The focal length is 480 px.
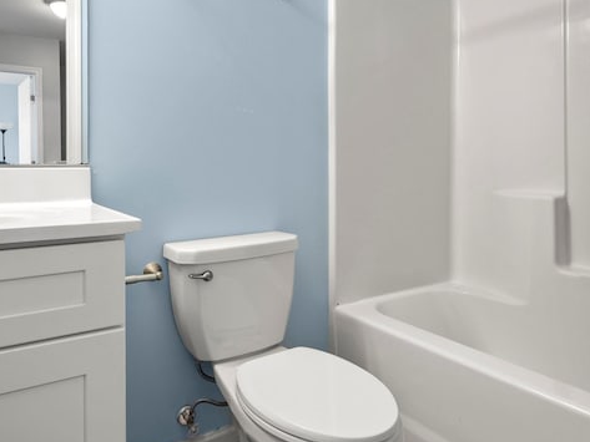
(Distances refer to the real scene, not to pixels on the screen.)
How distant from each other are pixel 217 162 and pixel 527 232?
3.99 ft

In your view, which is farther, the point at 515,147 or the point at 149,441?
the point at 515,147

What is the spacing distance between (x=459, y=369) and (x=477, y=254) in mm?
859

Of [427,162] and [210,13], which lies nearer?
[210,13]

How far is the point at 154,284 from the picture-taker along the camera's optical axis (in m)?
1.46

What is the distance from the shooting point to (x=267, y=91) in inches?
65.4

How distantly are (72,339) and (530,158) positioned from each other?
1744 millimetres

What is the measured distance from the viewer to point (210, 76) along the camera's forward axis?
1.54 meters

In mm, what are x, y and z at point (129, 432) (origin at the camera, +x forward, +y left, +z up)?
(1432, 507, -649)

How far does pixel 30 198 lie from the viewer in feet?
4.14

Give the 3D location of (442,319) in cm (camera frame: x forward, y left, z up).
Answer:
(198, -62, -41)

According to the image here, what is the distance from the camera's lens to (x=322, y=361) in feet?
4.27

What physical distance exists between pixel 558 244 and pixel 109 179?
1.59 m

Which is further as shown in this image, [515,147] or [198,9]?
[515,147]

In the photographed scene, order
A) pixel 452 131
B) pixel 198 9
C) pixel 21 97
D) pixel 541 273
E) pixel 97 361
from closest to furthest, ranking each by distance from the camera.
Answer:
pixel 97 361 < pixel 21 97 < pixel 198 9 < pixel 541 273 < pixel 452 131

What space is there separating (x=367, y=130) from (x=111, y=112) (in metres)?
0.96

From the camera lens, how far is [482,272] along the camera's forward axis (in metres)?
2.05

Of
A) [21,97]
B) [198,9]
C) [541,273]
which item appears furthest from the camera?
[541,273]

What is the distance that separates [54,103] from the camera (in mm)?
1294

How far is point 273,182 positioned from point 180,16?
60cm

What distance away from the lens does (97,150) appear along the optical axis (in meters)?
1.34

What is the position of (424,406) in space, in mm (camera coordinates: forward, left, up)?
(1446, -399, -572)

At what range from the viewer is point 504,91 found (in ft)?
6.43
